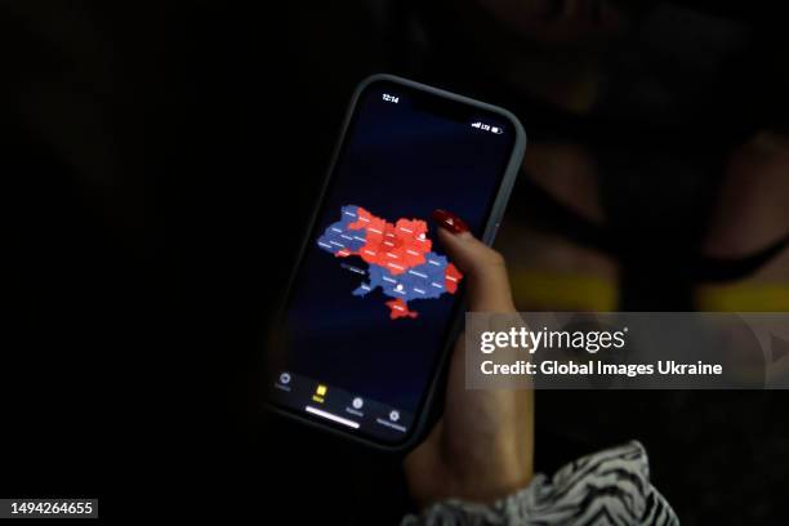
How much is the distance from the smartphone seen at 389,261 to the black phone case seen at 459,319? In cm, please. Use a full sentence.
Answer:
In the real scene, the smartphone seen at 389,261 and the black phone case seen at 459,319 are separated by 3.7 cm, point to point.
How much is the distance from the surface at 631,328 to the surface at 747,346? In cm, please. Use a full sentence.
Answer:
In the real scene, the surface at 631,328 and the surface at 747,346 are separated by 5.2 cm, point to point.
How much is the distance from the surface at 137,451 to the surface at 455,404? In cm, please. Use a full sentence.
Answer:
In the real scene, the surface at 137,451 and the surface at 455,404 are separated by 12.7 cm, point to point.
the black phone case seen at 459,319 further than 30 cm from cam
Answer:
Yes.
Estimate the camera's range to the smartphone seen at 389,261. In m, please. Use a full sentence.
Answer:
Seen from the camera, the smartphone seen at 389,261 lies at a depth of 0.534 m.
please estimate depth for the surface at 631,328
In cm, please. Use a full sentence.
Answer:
The surface at 631,328 has a depth from the camera of 55.8 cm.
